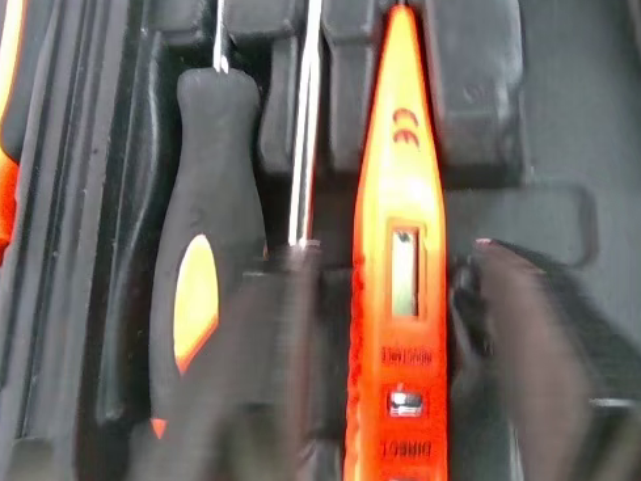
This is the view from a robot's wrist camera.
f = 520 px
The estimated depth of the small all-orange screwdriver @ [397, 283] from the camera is 9 centimeters.
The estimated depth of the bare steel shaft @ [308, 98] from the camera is 11 centimeters.
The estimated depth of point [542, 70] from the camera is 12 centimeters.
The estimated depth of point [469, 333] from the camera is 10 centimeters.
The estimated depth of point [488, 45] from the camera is 10 centimeters.
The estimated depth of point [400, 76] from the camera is 11 centimeters.
